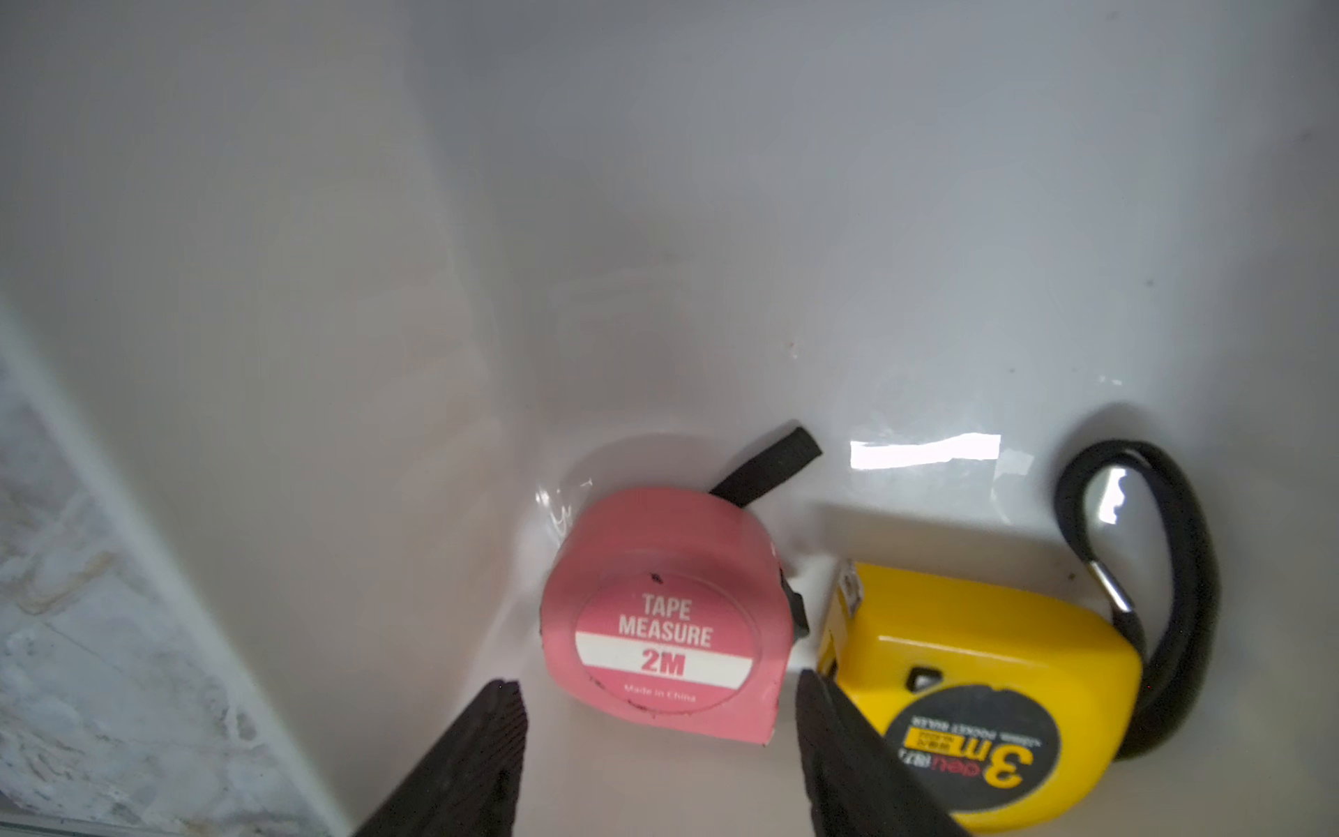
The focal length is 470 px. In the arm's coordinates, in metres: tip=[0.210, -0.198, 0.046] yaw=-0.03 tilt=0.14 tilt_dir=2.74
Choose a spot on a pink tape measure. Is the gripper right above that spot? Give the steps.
Pink tape measure: pixel (662, 614)
Spot straight below the gripper: (669, 651)
Gap right in the image ≈ -0.001 m
Gap up in the image ≈ 0.009 m
Image right, in the arm's axes = (cos(yaw), sin(yaw)) = (cos(-0.03), sin(-0.03)) = (1.000, -0.030)
Image up, in the arm's axes = (-sin(yaw), cos(yaw)) = (0.030, 1.000)
Move = gap right · image right + gap up · image up = -0.001 · (1.000, -0.030) + 0.009 · (0.030, 1.000) = (-0.001, 0.009) m
Target = tip + move = (0.210, -0.198) + (-0.001, 0.009) = (0.209, -0.189) m
Distance to move = √((-0.001)² + 0.009²) = 0.009 m
Lined up (within 0.02 m)? 0.009 < 0.02, so yes
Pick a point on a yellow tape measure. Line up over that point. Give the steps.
Yellow tape measure: pixel (978, 688)
Spot straight below the gripper: (669, 651)
Gap right in the image ≈ 0.062 m
Gap up in the image ≈ 0.004 m
Image right, in the arm's axes = (cos(yaw), sin(yaw)) = (cos(-0.03), sin(-0.03)) = (1.000, -0.030)
Image up, in the arm's axes = (-sin(yaw), cos(yaw)) = (0.030, 1.000)
Move = gap right · image right + gap up · image up = 0.062 · (1.000, -0.030) + 0.004 · (0.030, 1.000) = (0.062, 0.002) m
Target = tip + move = (0.210, -0.198) + (0.062, 0.002) = (0.272, -0.196) m
Distance to move = √(0.062² + 0.002²) = 0.062 m
Already lined up (within 0.02 m)? 0.062 ≥ 0.02, so no
